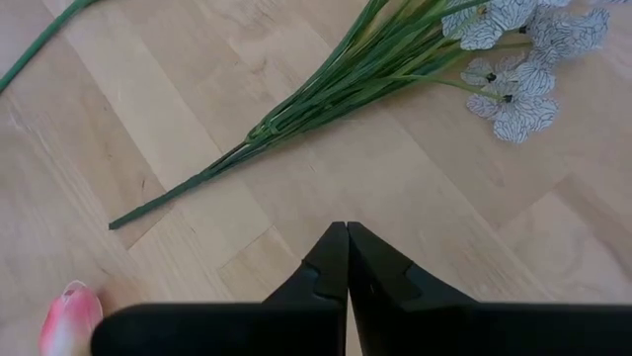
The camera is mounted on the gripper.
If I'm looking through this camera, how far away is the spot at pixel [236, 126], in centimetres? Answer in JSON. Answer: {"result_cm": 20.0}
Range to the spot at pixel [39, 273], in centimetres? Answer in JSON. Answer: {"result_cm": 22.7}
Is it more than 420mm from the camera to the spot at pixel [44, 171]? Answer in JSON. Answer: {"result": false}
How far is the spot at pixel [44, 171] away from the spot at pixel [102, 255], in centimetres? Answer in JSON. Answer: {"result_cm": 8.3}
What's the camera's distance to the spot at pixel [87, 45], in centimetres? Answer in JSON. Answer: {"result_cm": 23.5}
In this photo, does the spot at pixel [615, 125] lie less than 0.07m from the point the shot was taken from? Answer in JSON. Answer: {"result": false}
